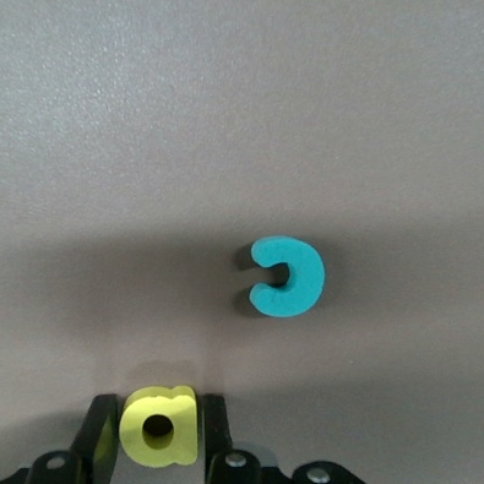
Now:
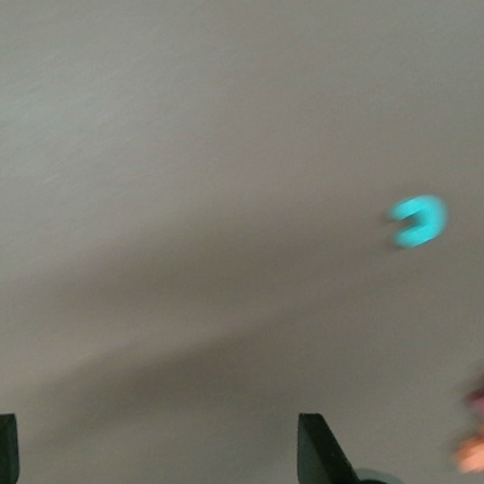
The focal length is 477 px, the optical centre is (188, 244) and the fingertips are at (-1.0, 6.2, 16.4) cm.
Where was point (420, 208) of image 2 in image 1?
[286, 257]
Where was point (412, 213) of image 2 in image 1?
[277, 263]
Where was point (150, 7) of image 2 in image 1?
out of view
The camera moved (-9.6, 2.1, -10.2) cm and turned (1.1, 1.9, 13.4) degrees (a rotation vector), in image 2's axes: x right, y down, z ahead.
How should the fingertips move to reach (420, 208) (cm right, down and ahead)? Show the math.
Same point in image 1: (286, 257)
Lens distortion: small
Corrected for the turn = (286, 257) rotated by (-1.1, -1.9, -13.4) degrees = (271, 245)
Disparity in x = 271 - 420 = -149 px
Pixels from centre = 271 - 188 = 83 px
Depth = (focal length · move right - pixels from centre · move ahead) / disparity = (477 · (-9.6) - 83 · (-10.2)) / (-149) = (-4579.2 - (-846.6)) / (-149) = -3732.6 / (-149) = 25.1 cm
Right of the camera = (x - centre x) · depth / focal length = (420 - 188) · 25.1 / 477 = 12.2 cm
Down from the camera = (y - centre y) · depth / focal length = (208 - 244) · 25.1 / 477 = -1.9 cm
From the fingertips = (right, down, depth) - fingertips = (12.2, -1.9, 25.1) - (-1.0, 6.2, 16.4) = (13.2, -8.1, 8.7) cm
If I closed now, would that point be between the fingertips? no
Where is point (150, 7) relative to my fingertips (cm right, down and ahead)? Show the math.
Same point in image 1: out of view, so can't triangulate
Estimated depth ≈ 22.6 cm
Right of the camera = (x - centre x) · depth / focal length = (150 - 188) · 22.6 / 477 = -1.8 cm
Down from the camera = (y - centre y) · depth / focal length = (7 - 244) · 22.6 / 477 = -11.2 cm
From the fingertips = (right, down, depth) - fingertips = (-1.8, -11.2, 22.6) - (-1.0, 6.2, 16.4) = (-0.8, -17.4, 6.2) cm
If I closed now, would that point be between the fingertips? no
